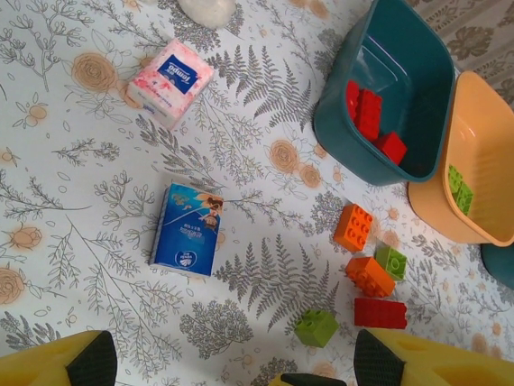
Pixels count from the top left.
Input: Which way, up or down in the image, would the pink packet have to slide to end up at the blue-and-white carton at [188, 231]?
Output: Down
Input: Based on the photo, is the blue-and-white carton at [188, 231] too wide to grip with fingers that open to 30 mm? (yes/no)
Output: Yes
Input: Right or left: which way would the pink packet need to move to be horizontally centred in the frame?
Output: Right
